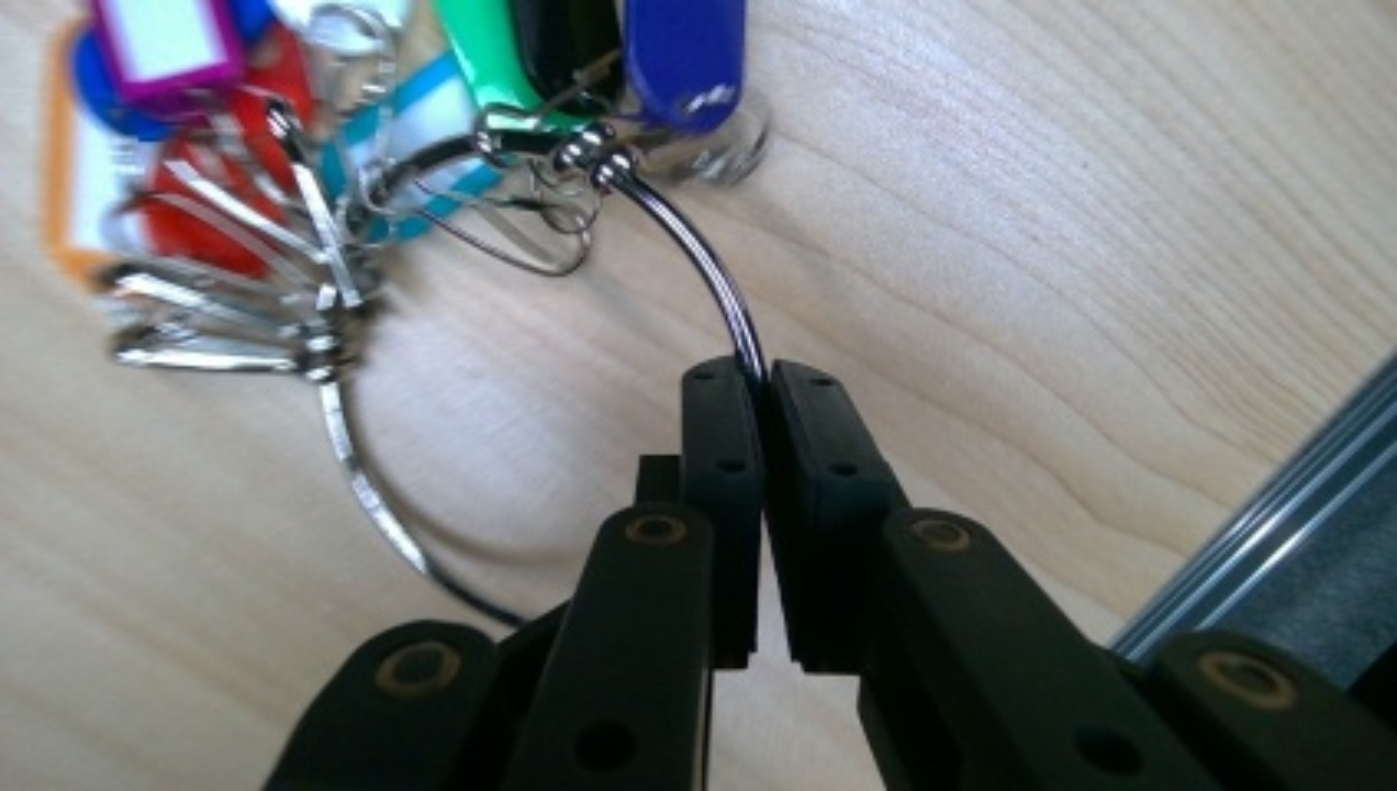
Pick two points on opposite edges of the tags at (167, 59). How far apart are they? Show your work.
True size ≈ 2.0 cm
Endpoints: (110, 59), (245, 59)
Apparent size = 245 - 110 = 135 px
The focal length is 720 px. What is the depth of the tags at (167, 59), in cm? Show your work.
Distance from the camera = focal length × true size / apparent size = 720 × 2.0 / 135 = 10.7 cm
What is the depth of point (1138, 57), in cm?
13.3
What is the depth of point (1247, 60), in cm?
13.4
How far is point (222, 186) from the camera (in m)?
0.119
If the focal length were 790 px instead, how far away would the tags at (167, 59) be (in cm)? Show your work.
Distance from the camera = focal length × true size / apparent size = 790 × 2.0 / 135 = 11.7 cm
